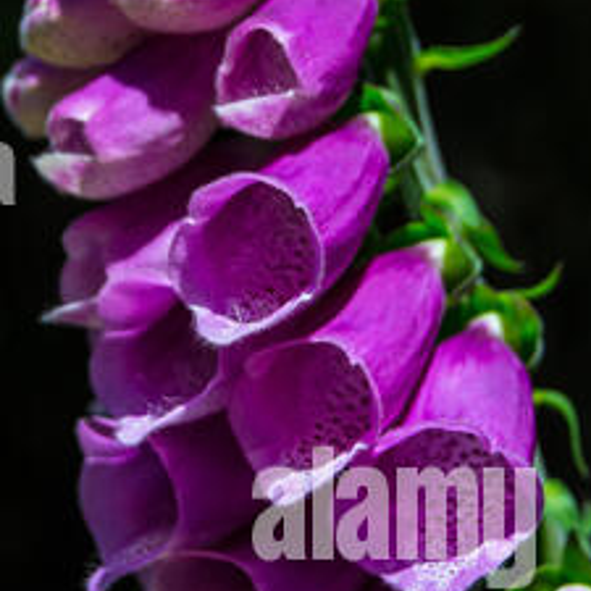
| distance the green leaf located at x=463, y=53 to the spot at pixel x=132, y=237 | 5.4 cm |
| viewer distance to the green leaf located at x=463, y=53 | 39.4 cm |
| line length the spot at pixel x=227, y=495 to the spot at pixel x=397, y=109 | 5.5 cm |
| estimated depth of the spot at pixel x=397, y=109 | 37.8 cm |
